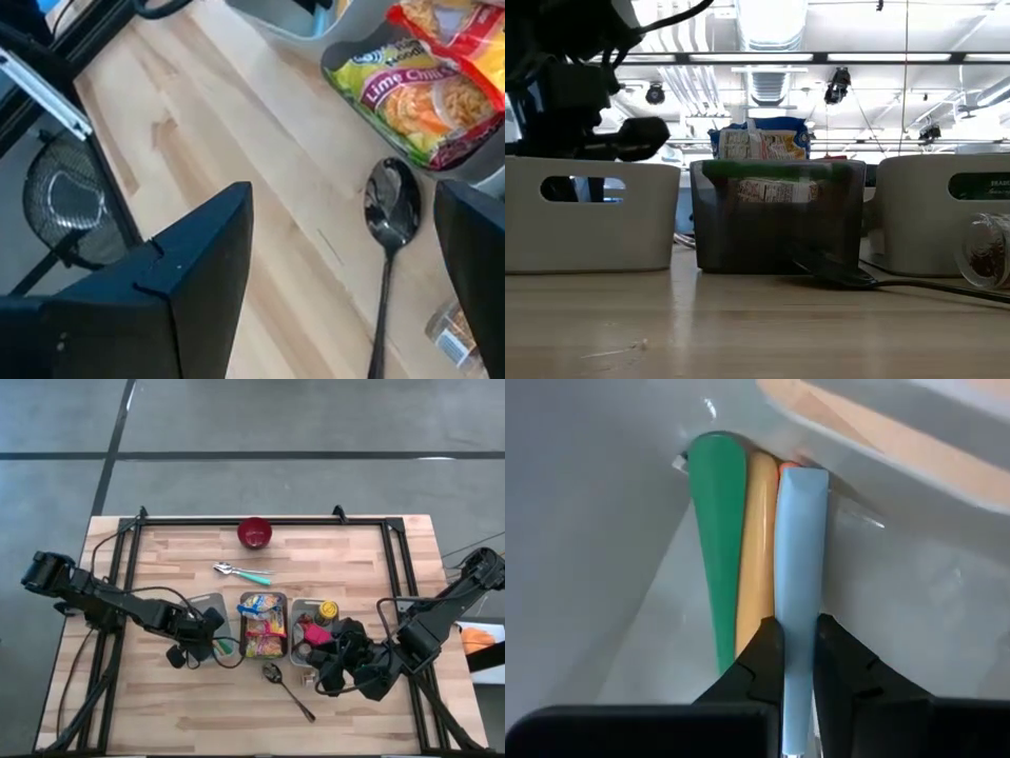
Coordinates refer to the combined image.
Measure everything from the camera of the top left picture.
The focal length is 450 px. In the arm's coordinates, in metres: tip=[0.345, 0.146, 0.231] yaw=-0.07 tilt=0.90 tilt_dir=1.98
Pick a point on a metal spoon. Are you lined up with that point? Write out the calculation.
Metal spoon: at (391, 203)
Spot straight below the gripper: (504, 279)
Offset right in the picture ≈ -0.065 m
Offset up in the picture ≈ 0.055 m
Picture right, in the arm's axes = (cos(yaw), sin(yaw)) = (cos(-0.07), sin(-0.07)) = (0.998, -0.070)
Picture up, in the arm's axes = (-sin(yaw), cos(yaw)) = (0.070, 0.998)
Move = offset right × picture right + offset up × picture up = -0.065 × (0.998, -0.070) + 0.055 × (0.070, 0.998) = (-0.061, 0.059) m
Goal = tip + move = (0.345, 0.146) + (-0.061, 0.059) = (0.284, 0.205) m
Length of the move = √((-0.061)² + 0.059²) = 0.085 m
Lined up (within 0.02 m)? 0.085 ≥ 0.02, so no
